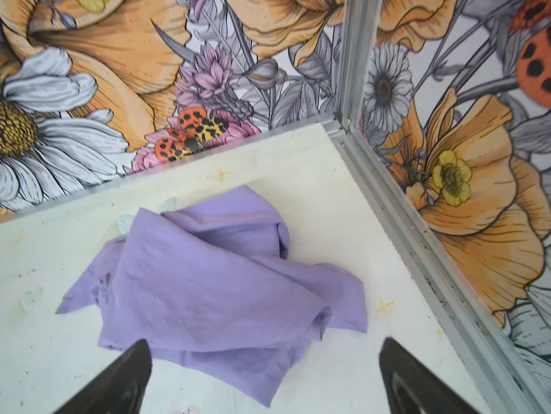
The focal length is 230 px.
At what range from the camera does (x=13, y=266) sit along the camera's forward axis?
35.6 centimetres

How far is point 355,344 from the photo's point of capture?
24.5 centimetres

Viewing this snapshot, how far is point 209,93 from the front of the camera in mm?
399

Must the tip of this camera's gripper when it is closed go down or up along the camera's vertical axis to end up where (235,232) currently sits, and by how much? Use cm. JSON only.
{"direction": "up", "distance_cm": 2.6}

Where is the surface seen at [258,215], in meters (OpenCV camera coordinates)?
(-0.022, 0.011, 0.280)

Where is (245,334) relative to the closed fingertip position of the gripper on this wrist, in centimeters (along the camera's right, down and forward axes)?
(-2.1, 5.1, 10.8)

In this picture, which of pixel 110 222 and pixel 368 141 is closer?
pixel 110 222

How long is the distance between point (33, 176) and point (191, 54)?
365 millimetres

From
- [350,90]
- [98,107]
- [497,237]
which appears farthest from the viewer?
[350,90]

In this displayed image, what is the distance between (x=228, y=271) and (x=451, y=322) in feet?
0.807

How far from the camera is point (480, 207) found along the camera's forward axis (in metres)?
0.270

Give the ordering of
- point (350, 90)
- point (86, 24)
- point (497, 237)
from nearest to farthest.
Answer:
point (497, 237)
point (86, 24)
point (350, 90)

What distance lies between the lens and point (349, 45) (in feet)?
1.285

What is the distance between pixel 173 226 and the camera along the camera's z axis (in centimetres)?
25.5

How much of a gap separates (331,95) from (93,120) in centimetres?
42.7

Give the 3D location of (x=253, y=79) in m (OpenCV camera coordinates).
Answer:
(-0.039, -0.202, 0.404)

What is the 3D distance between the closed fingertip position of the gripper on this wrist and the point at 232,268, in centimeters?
15.1

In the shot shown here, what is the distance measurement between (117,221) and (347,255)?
37.3cm

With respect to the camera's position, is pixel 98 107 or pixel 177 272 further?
pixel 98 107

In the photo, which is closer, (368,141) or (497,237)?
(497,237)

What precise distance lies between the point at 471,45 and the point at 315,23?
21.7 centimetres

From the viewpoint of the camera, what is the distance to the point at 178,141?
0.449 meters

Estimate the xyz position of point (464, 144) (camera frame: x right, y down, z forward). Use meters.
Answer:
(0.209, -0.064, 0.271)

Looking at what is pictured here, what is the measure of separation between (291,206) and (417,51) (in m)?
0.239

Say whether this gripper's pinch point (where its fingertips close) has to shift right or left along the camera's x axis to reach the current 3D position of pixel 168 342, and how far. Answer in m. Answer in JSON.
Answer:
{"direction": "left", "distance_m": 0.089}

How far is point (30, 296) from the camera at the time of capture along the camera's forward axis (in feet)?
1.058

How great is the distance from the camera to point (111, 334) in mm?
198
